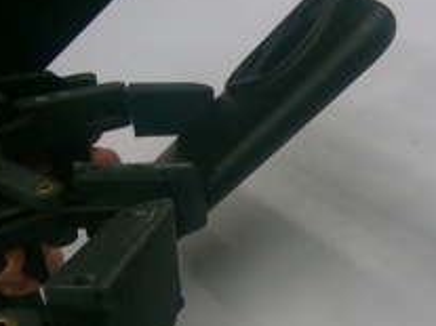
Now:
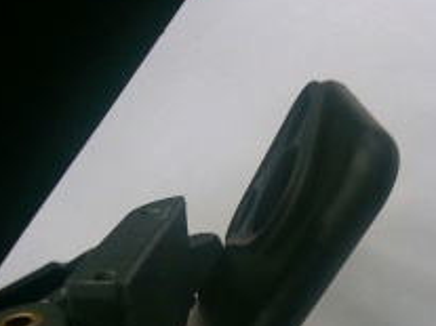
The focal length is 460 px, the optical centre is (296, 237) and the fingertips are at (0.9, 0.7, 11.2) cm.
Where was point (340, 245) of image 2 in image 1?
[335, 83]
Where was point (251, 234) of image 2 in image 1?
[256, 75]
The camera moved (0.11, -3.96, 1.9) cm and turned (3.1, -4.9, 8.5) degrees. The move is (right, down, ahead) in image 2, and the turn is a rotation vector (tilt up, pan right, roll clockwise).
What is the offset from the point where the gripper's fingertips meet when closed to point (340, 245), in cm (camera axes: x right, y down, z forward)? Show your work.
In image 1: (335, 83)
Lens distortion: small
Without the rotation = (335, 83) rotated by (-3.1, 4.9, -8.5) degrees = (353, 102)
Disparity in y = 102 - 245 = -143 px
Pixels from centre = 102 - 237 = -135 px
Depth = (focal length · move down - pixels from centre · move ahead) / disparity = (460 · (-3.96) - (-135) · 1.9) / (-143) = (-1821.6 - (-256.5)) / (-143) = -1565.1 / (-143) = 10.9 cm
Right of the camera = (x - centre x) · depth / focal length = (340 - 296) · 10.9 / 460 = 1.0 cm
Down from the camera = (y - centre y) · depth / focal length = (245 - 237) · 10.9 / 460 = 0.2 cm
Offset = (right, down, depth) - fingertips = (1.0, 0.2, 10.9) - (0.9, 0.7, 11.2) = (0.1, -0.5, -0.3) cm
Between the fingers? yes
